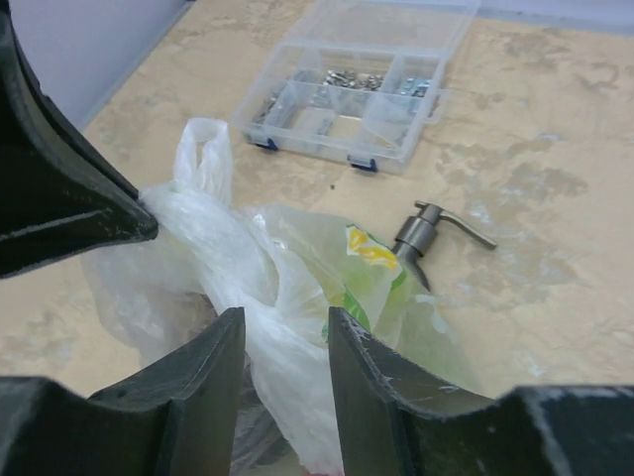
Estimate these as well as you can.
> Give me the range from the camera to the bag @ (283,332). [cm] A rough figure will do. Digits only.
19
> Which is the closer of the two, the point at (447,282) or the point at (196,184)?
point at (196,184)
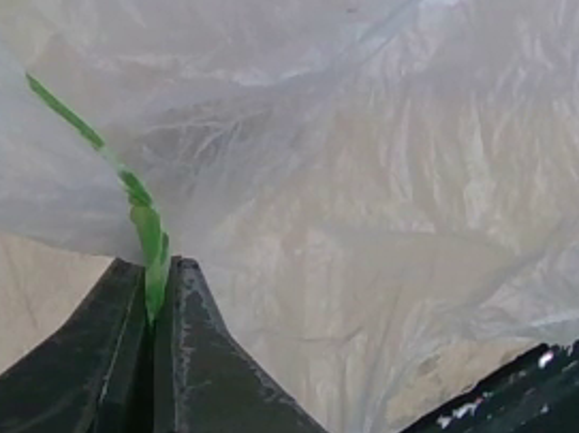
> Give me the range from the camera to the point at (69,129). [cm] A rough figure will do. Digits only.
23
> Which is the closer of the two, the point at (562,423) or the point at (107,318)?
point at (107,318)
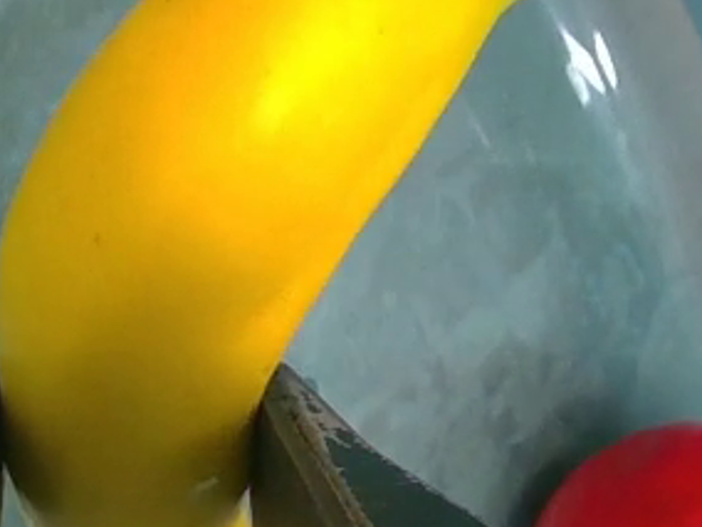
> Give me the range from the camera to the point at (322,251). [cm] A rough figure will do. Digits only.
11
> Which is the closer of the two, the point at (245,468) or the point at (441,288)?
point at (245,468)
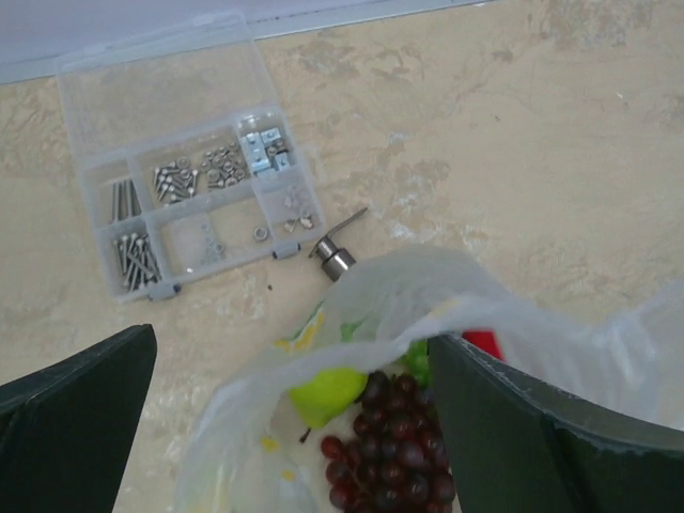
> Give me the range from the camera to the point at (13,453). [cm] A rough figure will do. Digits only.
7
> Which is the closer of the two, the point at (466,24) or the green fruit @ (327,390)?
green fruit @ (327,390)
